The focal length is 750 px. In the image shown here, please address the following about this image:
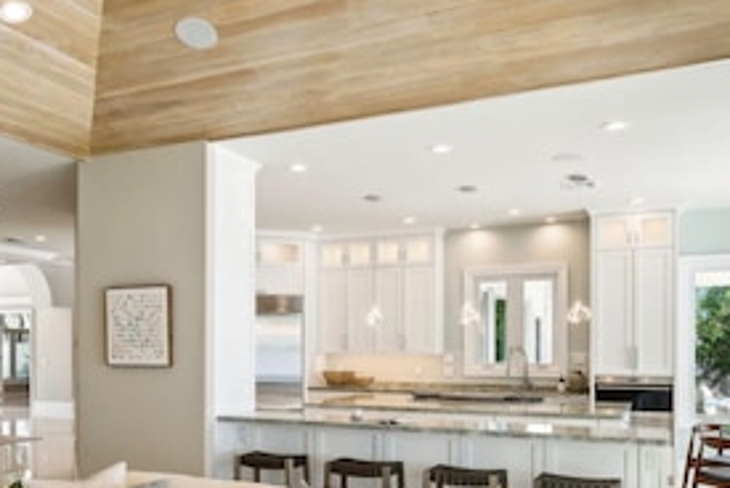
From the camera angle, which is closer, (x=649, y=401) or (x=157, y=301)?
(x=157, y=301)

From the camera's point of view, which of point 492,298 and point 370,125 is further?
point 492,298

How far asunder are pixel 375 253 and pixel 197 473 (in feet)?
15.7

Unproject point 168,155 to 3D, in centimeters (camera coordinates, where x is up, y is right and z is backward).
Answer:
(61, -143, -545)

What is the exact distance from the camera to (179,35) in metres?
4.48

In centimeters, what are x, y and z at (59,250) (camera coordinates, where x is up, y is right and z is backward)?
(-12, -481, -1148)

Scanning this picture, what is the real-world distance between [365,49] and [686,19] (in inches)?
61.8

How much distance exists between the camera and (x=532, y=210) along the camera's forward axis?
27.1 ft

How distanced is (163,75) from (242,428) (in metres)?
2.48

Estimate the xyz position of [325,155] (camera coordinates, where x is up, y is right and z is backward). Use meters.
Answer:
(0.63, -0.33, -5.78)

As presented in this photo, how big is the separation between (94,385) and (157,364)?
2.05 ft

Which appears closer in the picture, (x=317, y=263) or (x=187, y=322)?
(x=187, y=322)

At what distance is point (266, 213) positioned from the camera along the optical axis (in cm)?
814

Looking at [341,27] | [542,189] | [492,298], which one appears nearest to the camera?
[341,27]

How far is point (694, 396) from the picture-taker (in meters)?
8.29

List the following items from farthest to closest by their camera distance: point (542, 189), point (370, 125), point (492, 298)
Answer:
point (492, 298) → point (542, 189) → point (370, 125)

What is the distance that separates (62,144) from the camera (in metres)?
5.44

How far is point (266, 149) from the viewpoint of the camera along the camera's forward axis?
18.3 ft

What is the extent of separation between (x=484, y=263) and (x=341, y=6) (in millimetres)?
5403

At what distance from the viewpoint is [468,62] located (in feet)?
14.4

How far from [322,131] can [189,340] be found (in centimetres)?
171

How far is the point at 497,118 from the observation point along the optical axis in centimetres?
500

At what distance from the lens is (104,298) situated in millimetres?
5521
